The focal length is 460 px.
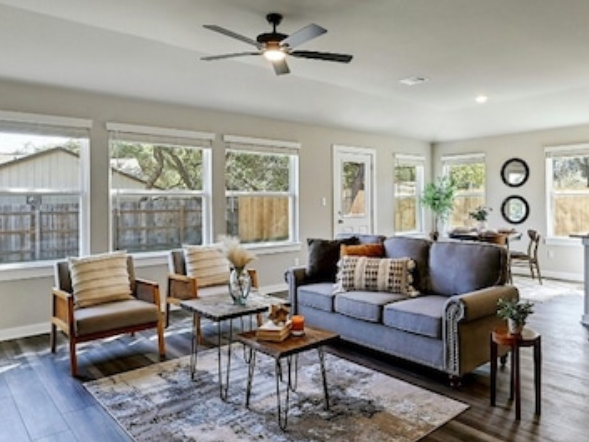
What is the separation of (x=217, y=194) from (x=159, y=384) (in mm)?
3001

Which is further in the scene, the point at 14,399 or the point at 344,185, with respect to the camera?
the point at 344,185

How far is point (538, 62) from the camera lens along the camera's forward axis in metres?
4.48

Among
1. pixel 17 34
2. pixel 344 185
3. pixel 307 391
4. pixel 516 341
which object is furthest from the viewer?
pixel 344 185

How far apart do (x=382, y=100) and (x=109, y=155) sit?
11.8ft

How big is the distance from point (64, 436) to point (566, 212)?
7.29 metres

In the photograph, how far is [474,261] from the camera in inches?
146

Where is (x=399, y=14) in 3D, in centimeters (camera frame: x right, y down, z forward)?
(82, -161, 339)

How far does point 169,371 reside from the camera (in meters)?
3.80

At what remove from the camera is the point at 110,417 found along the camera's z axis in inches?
120

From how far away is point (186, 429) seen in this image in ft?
9.35

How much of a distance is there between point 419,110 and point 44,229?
5262mm

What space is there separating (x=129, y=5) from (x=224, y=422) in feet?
9.69

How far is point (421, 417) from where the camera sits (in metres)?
2.80

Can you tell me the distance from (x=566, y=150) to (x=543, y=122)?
1.99 ft

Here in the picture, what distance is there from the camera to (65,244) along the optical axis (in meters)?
5.21

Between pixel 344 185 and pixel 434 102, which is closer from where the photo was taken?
pixel 434 102

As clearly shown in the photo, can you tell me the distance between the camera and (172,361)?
13.2 ft

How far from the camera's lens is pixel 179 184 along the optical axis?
5.90 m

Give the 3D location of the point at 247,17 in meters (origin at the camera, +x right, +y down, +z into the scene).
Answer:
(-0.35, -1.59, 3.53)

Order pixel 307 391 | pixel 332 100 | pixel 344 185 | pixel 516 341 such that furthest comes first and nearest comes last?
pixel 344 185
pixel 332 100
pixel 307 391
pixel 516 341

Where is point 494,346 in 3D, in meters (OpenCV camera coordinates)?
(1.32, 0.81, 2.91)

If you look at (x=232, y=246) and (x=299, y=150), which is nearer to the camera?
(x=232, y=246)
